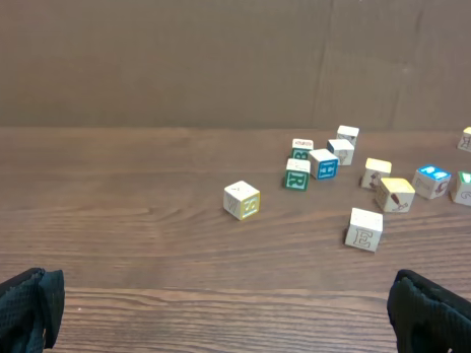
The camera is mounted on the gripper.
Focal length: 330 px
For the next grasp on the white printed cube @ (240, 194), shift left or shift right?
right

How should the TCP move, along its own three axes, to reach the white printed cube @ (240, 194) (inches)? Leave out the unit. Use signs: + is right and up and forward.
(1.2, -4.7, 10.2)

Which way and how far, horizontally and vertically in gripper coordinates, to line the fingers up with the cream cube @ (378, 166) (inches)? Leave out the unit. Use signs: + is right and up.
(8.5, -4.4)

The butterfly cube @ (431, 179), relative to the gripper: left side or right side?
right

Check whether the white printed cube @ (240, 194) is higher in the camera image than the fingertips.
yes

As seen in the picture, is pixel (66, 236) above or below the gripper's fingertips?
above

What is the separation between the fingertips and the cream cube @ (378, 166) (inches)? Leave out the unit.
15.9

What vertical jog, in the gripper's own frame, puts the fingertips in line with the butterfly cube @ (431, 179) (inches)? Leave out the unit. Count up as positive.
-4.6

